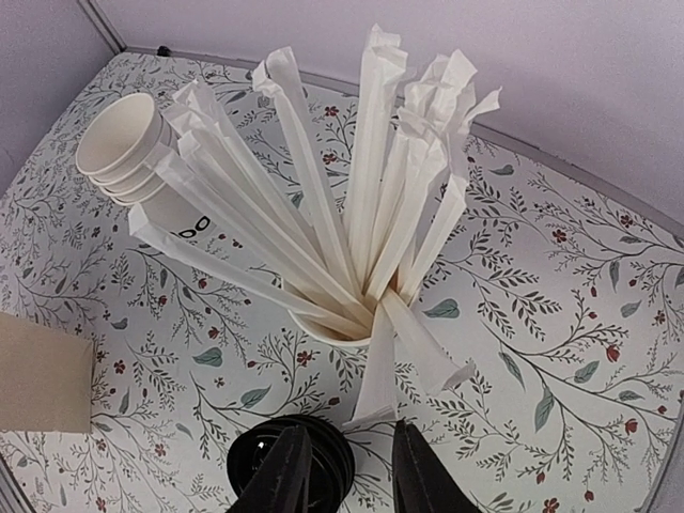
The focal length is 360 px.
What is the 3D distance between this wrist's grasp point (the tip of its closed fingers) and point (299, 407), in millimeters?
225

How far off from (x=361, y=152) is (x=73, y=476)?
47.1cm

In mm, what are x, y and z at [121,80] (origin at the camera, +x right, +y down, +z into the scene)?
(-439, -343, 571)

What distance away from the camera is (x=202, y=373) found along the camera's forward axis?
1.063 ft

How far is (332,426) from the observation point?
0.873 feet

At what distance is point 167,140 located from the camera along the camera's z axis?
26.8cm

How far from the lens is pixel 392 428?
281mm

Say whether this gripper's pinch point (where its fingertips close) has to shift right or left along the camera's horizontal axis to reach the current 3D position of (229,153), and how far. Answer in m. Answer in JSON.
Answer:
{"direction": "left", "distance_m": 0.055}

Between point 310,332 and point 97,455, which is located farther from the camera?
point 97,455

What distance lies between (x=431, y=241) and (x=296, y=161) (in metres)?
0.083

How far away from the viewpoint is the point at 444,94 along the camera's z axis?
12.2 centimetres

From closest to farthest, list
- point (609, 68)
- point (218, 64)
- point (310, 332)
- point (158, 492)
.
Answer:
point (310, 332)
point (609, 68)
point (158, 492)
point (218, 64)

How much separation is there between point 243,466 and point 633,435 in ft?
1.126

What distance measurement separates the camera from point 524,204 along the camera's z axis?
0.338 meters

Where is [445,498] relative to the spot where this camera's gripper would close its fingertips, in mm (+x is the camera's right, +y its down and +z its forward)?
(18, -6, -37)

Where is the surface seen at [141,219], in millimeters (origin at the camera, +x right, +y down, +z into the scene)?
(-81, -14, 130)

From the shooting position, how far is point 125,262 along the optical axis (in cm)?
39.2

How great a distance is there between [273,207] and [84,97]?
27.92 inches

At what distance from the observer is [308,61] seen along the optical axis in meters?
0.464

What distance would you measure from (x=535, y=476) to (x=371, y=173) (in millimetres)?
281

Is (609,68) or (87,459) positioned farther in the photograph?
(87,459)

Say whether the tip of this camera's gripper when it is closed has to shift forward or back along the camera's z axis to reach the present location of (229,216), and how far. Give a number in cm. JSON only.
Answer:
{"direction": "forward", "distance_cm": 8.3}

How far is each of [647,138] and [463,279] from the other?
250 millimetres

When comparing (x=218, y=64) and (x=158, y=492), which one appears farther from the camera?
(x=218, y=64)

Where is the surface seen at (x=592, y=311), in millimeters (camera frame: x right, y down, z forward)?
(234, 54, 285)

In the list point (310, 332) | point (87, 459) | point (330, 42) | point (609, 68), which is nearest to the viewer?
point (310, 332)

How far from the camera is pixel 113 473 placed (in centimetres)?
29.2
